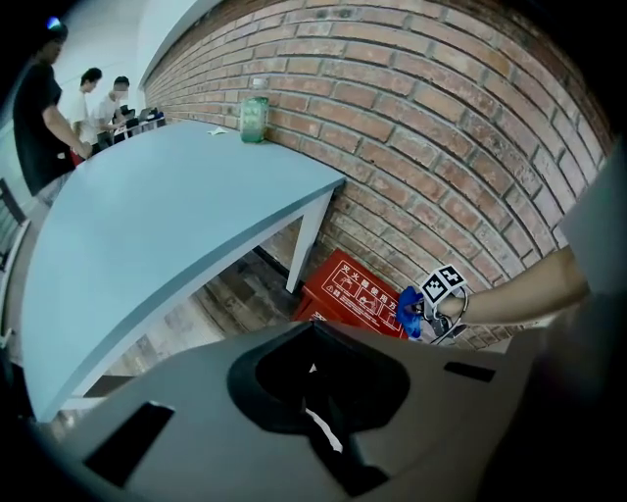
Not the pixel distance, the real one: how far is the cloth seen at (409, 311) from the green jar seen at (256, 119) (millimetres)? A rough figure will do. Use a full sentence.
Answer:
The distance from the cloth seen at (409, 311) to the green jar seen at (256, 119) is 725 millimeters.
Is it the spot at pixel (299, 135) or the spot at pixel (248, 197) that's closer to the camera? Use a full sentence.
Answer:
Of the spot at pixel (299, 135) and the spot at pixel (248, 197), the one in front from the camera's view is the spot at pixel (248, 197).
Depth of the box seen at (359, 289) from the viewer (millimetres)? A rough figure will do. Use a full sentence.
Answer:
The camera sees the box seen at (359, 289) at a depth of 432 millimeters.
quick q: the cloth seen at (409, 311) under 900 millimeters from the cam? (yes/no)
Answer:
Yes.
I want to know how far the green jar seen at (256, 119) is from the camera. (Unit: millimetres) A rough figure will do. Use a full sentence.
Answer:
The green jar seen at (256, 119) sits 340 millimeters from the camera.
